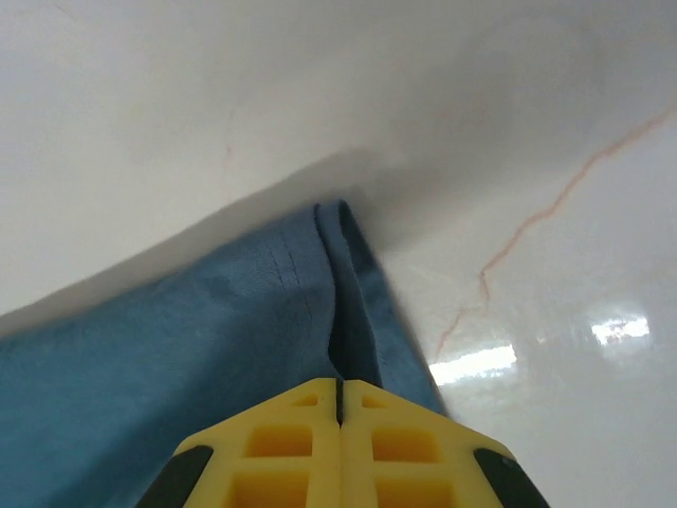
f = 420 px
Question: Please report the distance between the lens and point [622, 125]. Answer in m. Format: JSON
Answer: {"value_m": 0.108}

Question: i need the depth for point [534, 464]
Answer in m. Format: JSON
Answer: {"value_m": 0.148}

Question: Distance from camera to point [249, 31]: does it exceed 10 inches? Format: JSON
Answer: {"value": false}

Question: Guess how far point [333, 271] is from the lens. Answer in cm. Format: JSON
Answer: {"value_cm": 12.9}

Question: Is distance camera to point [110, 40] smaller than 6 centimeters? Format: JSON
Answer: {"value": false}

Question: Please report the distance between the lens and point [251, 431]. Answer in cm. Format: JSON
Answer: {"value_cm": 6.9}

